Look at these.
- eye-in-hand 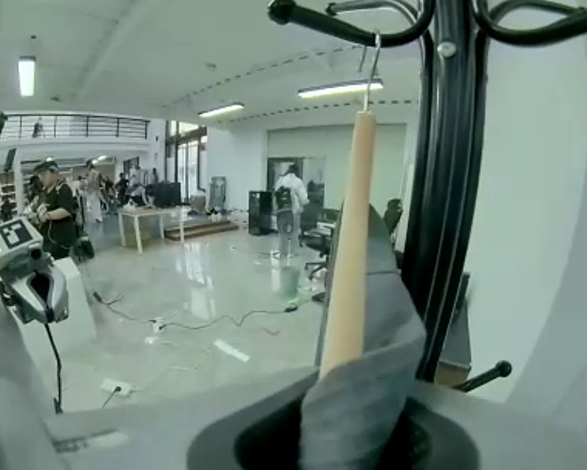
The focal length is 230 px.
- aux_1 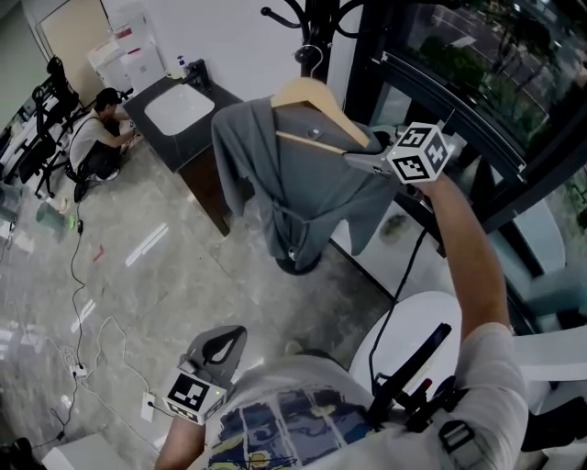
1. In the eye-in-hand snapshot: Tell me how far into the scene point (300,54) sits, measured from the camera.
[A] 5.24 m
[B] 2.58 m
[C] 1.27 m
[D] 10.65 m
B
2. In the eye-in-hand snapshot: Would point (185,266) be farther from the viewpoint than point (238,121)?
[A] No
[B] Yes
A
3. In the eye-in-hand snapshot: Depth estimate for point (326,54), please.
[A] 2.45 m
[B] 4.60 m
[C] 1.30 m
A
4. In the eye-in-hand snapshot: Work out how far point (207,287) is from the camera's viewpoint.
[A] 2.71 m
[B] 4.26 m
A
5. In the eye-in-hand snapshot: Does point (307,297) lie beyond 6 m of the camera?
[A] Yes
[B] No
B
